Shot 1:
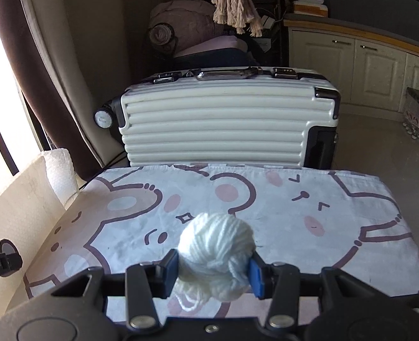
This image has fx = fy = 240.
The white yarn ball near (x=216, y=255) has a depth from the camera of 0.116 metres.
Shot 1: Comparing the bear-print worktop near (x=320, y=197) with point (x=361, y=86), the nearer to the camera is the bear-print worktop near (x=320, y=197).
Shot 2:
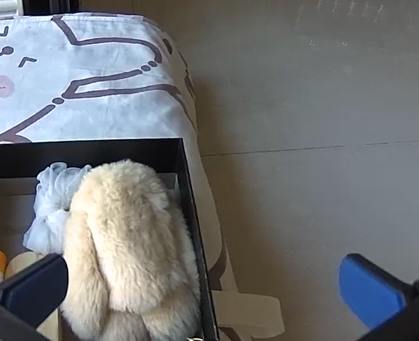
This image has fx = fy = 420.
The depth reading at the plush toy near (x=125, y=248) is 0.280 metres.
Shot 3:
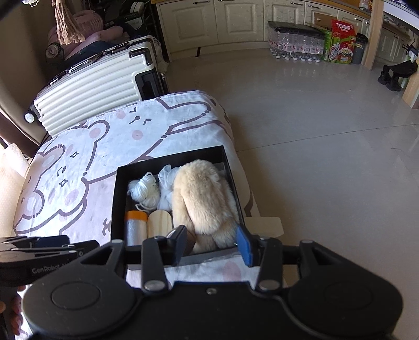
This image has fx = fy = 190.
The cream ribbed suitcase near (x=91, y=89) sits 0.487 metres from the camera.
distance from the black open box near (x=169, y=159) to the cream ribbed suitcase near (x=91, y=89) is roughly 0.431 metres
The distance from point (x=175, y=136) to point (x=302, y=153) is 0.430 metres.
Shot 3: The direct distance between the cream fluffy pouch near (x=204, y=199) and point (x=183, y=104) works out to 0.369 metres.
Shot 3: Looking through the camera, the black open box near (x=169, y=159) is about 0.343 metres away.
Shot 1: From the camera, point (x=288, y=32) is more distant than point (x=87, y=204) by 0.540 metres.
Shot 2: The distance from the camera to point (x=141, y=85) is 0.505 metres.
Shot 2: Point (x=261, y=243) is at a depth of 0.590 metres.
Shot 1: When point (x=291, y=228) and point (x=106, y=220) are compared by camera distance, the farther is point (x=106, y=220).
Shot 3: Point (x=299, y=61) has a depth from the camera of 1.078 metres.
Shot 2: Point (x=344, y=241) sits 0.610 metres from the camera.
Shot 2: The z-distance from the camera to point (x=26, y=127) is 0.436 metres.
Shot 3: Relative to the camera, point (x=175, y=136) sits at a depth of 0.461 metres.
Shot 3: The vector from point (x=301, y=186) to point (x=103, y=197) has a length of 0.538 metres.
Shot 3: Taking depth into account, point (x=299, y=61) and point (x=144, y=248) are 1.467 metres apart.
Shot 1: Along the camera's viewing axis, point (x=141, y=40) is 0.712 metres out.
